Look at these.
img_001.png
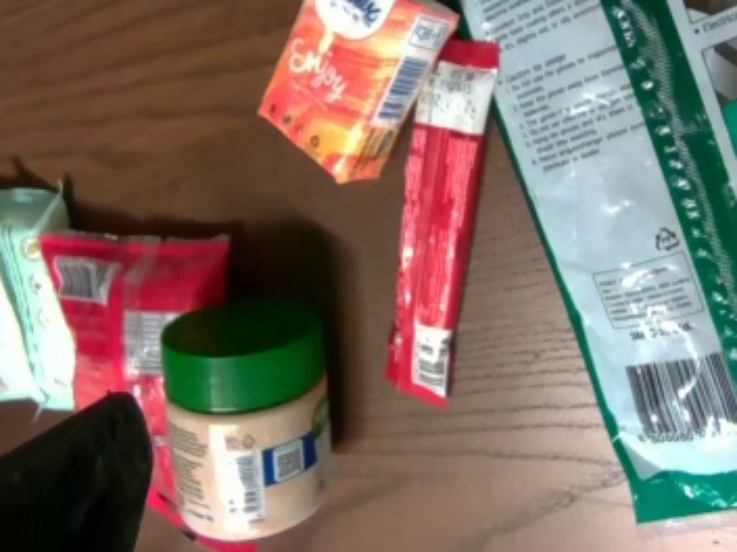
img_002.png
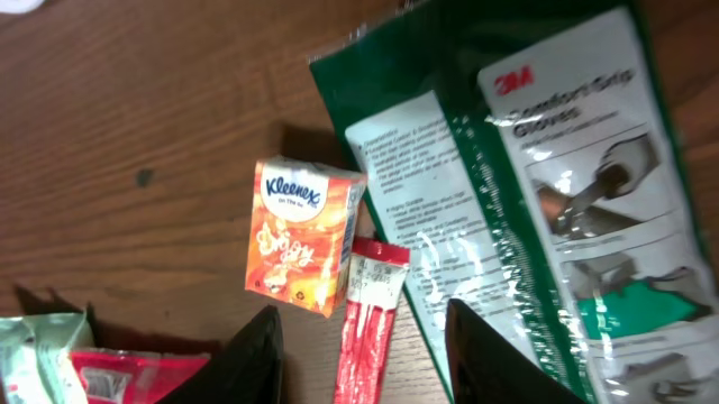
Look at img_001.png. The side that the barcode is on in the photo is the right.
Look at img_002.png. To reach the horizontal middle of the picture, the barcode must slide right.
